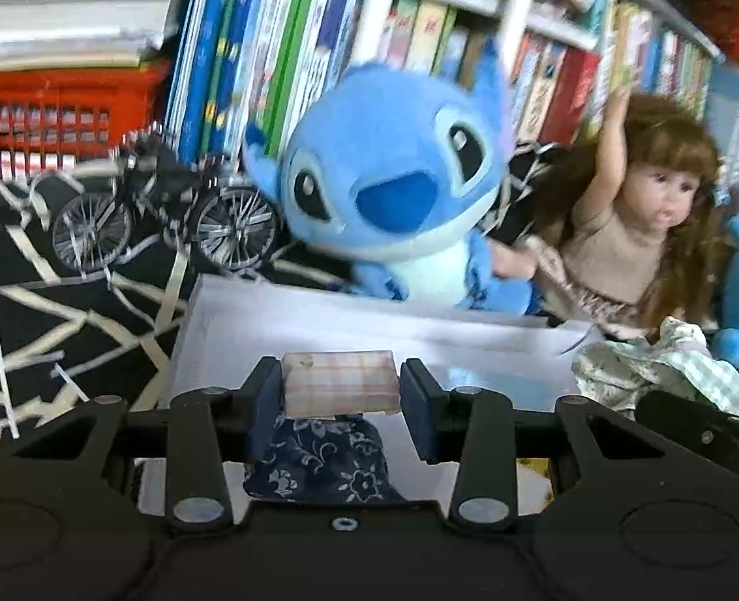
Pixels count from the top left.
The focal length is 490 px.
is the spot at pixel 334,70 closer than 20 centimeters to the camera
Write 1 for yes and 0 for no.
0
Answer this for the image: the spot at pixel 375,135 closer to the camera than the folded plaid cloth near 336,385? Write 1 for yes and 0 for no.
0
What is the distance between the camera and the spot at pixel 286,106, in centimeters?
About 35.6 centimeters
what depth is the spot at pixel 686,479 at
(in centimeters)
About 6.2 centimeters
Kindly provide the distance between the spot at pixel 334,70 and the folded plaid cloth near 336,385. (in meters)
About 0.292 meters
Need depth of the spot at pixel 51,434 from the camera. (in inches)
About 2.9 inches
